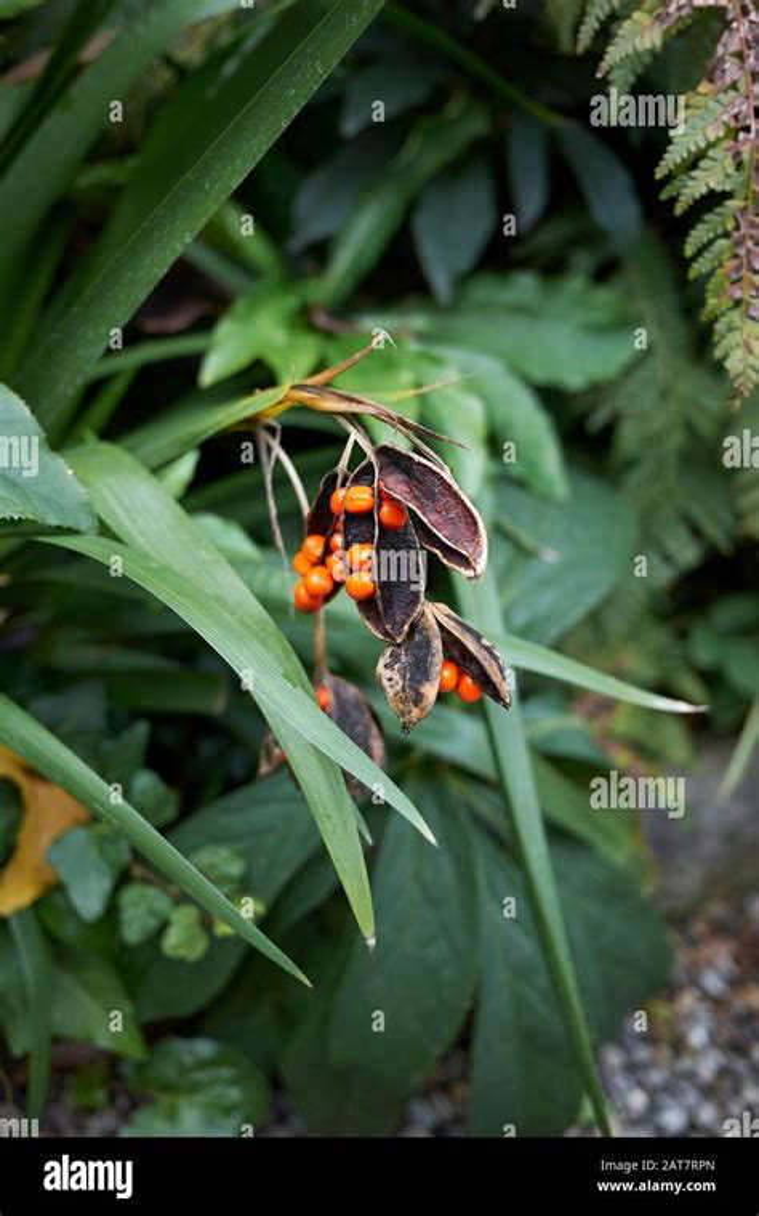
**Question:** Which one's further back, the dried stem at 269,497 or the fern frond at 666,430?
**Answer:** The fern frond.

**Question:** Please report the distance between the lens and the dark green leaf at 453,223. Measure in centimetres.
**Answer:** 64.4 centimetres.

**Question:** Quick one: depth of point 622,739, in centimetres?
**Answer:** 71.1 centimetres.

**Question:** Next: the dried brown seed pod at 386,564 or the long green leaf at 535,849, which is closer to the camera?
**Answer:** The dried brown seed pod.

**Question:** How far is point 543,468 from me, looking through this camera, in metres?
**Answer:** 0.619 metres.

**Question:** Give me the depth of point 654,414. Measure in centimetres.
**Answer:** 67.5 centimetres.

